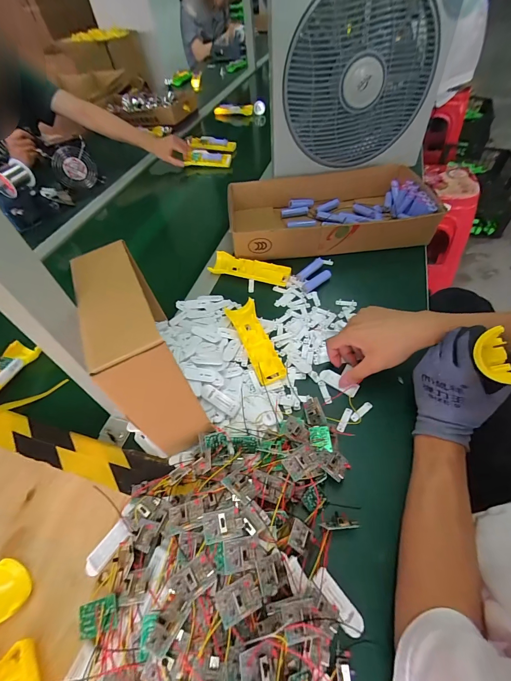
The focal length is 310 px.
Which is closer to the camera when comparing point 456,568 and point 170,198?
point 456,568

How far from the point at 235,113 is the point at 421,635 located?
140.3 centimetres

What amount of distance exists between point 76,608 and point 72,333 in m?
0.278

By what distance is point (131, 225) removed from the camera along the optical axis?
1.262 meters

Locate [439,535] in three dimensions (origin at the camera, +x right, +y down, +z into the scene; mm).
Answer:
(172, 183, 289)

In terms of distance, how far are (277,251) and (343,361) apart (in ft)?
0.890

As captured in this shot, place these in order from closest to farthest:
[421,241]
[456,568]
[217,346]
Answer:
[456,568] < [217,346] < [421,241]

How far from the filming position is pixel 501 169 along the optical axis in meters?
1.612

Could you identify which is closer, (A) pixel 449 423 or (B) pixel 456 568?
(B) pixel 456 568

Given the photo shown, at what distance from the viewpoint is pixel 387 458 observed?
1.285ft

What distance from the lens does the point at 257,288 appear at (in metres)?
0.593

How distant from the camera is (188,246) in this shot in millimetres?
1395

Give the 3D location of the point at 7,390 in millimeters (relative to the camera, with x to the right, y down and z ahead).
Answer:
(-385, 78, 480)

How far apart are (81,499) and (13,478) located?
10.5 cm

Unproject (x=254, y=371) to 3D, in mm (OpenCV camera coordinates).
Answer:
(-1, 48, 476)

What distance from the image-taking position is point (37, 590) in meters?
0.320

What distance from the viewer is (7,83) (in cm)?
87.8

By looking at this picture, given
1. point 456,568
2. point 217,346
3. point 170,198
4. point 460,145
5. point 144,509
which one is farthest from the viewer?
point 460,145

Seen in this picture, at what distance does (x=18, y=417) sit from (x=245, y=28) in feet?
5.403

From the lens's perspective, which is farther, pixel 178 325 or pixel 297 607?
pixel 178 325

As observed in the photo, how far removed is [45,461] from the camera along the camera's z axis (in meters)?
0.409

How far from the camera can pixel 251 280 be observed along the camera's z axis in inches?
23.93

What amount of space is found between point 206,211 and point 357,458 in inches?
41.89
